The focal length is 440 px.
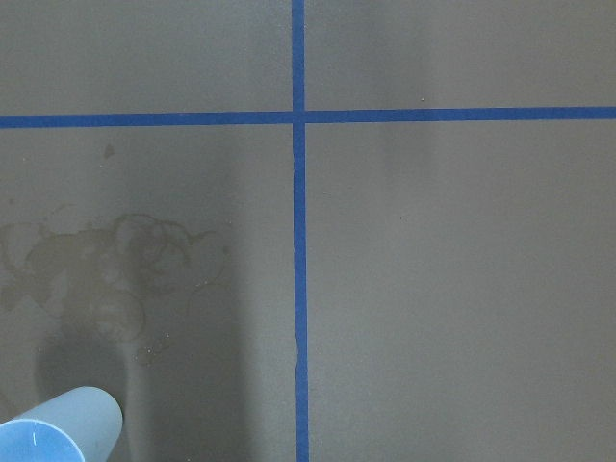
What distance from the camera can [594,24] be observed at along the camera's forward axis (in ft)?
1.174

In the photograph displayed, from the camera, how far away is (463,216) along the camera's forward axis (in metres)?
0.364

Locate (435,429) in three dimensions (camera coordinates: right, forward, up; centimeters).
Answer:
(10.6, 37.1, -16.8)

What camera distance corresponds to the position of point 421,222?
1.196ft

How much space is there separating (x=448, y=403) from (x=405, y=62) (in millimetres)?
284

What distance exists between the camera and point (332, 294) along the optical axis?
14.45 inches

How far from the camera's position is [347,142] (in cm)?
36.2

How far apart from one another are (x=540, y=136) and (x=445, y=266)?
0.430 feet

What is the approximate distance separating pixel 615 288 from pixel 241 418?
32.9 cm

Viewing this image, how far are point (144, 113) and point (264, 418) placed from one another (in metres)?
0.270

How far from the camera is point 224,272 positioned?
0.366 metres

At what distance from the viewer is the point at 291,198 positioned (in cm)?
36.4

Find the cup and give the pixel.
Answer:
(59, 430)

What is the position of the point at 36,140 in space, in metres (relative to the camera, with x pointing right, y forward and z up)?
(-0.223, 0.362, 0.073)

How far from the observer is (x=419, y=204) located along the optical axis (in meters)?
0.364
